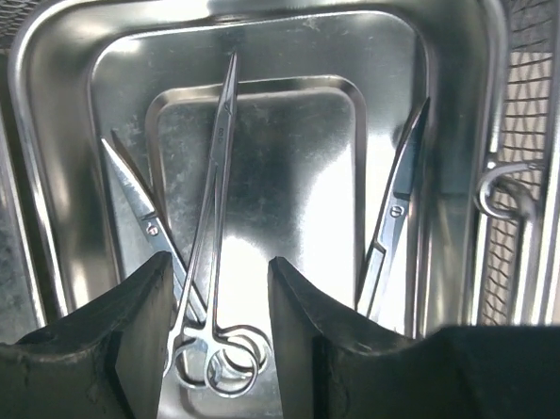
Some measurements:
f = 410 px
Prompt: Estimate the distance between the fingertips and the shiny steel tray near [350, 50]. No need to be exact.
Response: 103 millimetres.

